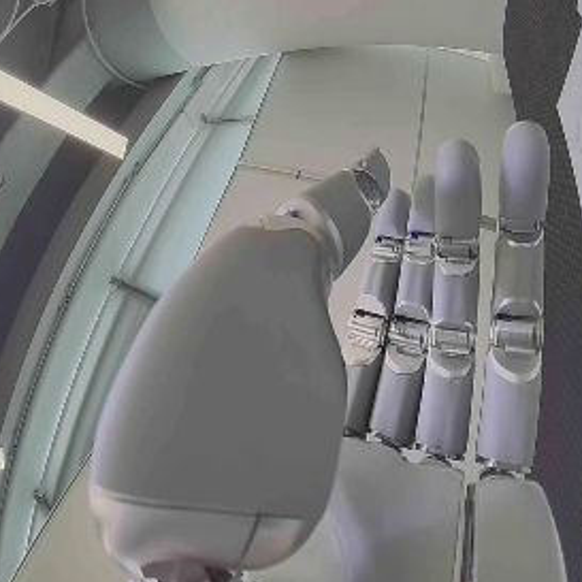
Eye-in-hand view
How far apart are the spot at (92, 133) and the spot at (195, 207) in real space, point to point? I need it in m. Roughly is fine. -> Close to 0.80 m.
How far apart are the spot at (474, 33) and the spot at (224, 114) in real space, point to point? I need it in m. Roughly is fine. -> Close to 1.77 m.
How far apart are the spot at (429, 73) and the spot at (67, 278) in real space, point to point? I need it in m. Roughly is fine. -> Close to 2.37 m.
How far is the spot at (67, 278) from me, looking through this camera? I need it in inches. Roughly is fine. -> 59 in.
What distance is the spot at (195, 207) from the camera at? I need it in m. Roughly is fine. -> Depth: 1.86 m.
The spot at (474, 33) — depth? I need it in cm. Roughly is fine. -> That's 82 cm.
